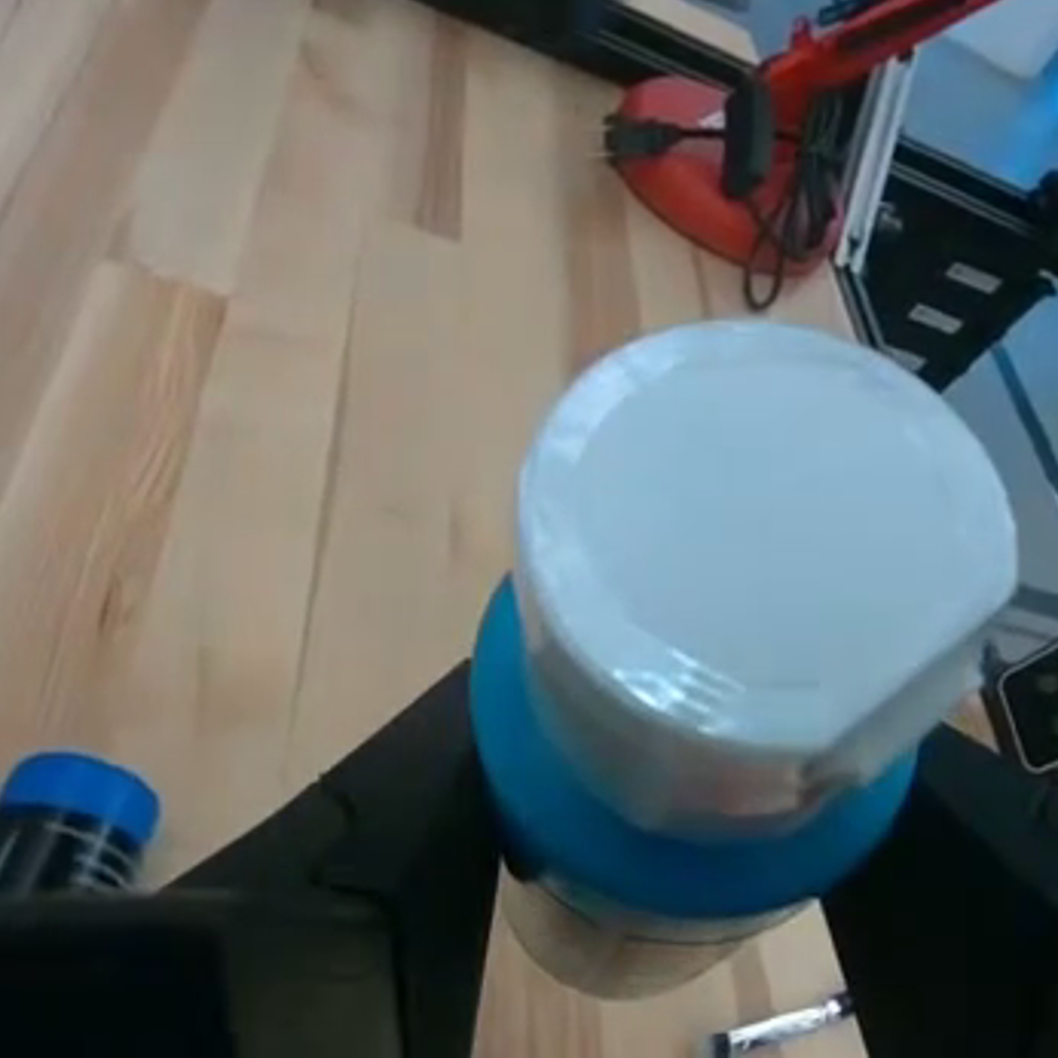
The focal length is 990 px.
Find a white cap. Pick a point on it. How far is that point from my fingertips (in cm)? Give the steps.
Where the fingertips would meet: pixel (673, 691), depth ≈ 11.0 cm
White cap: pixel (769, 567), depth ≈ 5.1 cm
Ahead = object depth - fingertip depth = 5.1 - 11.0 = -5.9 cm
Right of the fingertips ≈ 0.0 cm
Down from the fingertips ≈ -1.7 cm
Straight-line distance = √(ahead² + right² + down²) = √((-5.9)² + 0.0² + (-1.7)²) = 6.1 cm
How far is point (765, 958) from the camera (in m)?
0.29
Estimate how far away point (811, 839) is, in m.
0.07
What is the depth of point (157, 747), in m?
0.25
